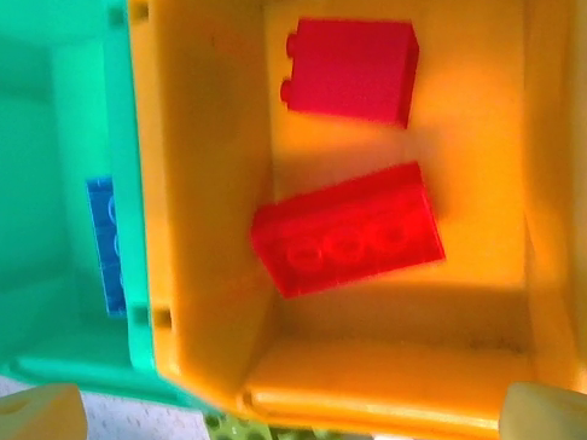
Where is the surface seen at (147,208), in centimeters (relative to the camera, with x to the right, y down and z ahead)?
(-4.2, -0.3, 13.6)

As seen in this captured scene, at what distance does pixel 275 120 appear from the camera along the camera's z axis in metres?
0.20

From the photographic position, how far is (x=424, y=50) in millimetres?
178

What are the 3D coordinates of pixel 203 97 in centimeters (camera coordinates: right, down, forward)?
(-2.9, -3.9, 15.1)

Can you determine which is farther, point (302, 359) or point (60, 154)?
point (60, 154)

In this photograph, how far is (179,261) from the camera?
13.8 cm

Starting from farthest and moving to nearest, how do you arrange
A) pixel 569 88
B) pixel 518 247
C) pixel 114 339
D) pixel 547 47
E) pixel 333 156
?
pixel 114 339, pixel 333 156, pixel 518 247, pixel 547 47, pixel 569 88

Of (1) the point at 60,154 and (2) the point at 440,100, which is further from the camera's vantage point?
(1) the point at 60,154

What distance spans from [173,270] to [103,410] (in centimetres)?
16.7

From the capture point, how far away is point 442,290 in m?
0.18

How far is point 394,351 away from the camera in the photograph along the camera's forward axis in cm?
18.6

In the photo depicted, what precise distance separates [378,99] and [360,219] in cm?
4.0

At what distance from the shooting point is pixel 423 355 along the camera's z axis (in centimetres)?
18.0

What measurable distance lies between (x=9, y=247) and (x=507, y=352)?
0.717ft

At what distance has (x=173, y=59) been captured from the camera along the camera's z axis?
5.38 inches

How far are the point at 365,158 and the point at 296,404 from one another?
0.10m

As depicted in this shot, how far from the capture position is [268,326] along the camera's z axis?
0.643 ft

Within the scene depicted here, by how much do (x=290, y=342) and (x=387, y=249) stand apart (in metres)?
0.07

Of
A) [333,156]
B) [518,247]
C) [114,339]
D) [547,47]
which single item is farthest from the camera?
[114,339]

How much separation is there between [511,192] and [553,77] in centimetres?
6.1

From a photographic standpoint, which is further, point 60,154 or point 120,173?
point 60,154

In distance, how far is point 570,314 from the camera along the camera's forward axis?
107mm

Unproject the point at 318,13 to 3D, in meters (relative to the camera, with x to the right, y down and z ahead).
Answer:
(0.010, -0.082, 0.190)
